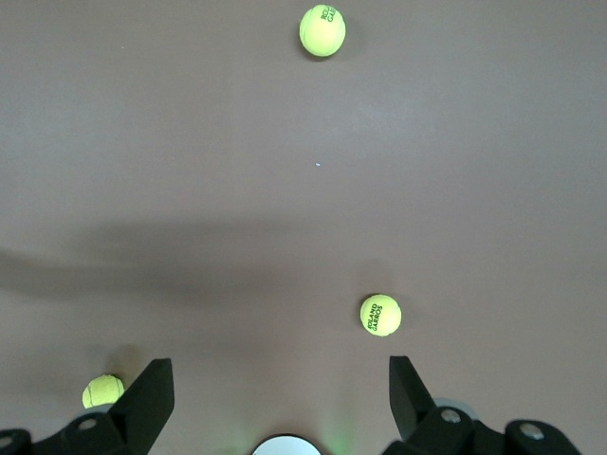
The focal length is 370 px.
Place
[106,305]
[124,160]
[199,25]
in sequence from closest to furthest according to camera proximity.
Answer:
[199,25] < [124,160] < [106,305]

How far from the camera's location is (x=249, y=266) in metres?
0.650

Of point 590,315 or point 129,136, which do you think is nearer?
point 129,136

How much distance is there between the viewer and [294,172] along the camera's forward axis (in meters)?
0.618

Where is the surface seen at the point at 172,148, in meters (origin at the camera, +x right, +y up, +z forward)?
(-0.224, 0.135, 0.613)

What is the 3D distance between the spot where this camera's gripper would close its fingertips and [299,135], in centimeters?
49.1

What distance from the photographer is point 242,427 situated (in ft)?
2.336

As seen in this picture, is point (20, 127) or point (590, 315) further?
point (590, 315)

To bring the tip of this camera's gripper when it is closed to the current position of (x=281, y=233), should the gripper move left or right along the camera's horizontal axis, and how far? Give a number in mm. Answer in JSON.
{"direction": "left", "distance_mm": 32}

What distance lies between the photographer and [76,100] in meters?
0.602

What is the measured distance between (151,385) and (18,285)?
71.3cm

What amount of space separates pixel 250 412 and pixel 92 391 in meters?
0.288

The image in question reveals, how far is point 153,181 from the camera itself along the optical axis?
0.624 m

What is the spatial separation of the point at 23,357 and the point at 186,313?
333 mm

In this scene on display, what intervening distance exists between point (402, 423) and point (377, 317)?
48.6 cm

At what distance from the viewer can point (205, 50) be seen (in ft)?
1.914

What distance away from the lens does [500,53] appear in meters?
0.576

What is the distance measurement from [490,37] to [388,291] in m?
0.445

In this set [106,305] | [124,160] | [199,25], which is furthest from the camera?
[106,305]

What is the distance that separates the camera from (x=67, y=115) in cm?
60.6

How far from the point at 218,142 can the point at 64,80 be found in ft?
0.889

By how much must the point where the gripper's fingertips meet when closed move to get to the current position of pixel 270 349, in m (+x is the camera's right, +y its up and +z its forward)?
(-0.054, -0.163, 0.515)

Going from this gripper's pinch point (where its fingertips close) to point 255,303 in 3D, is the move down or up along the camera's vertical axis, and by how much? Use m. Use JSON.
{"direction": "down", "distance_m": 0.075}

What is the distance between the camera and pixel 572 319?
0.658m

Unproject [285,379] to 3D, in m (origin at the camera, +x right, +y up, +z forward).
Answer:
(-0.039, -0.284, 0.690)

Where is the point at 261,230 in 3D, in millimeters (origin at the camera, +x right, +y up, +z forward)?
(-77, -3, 637)
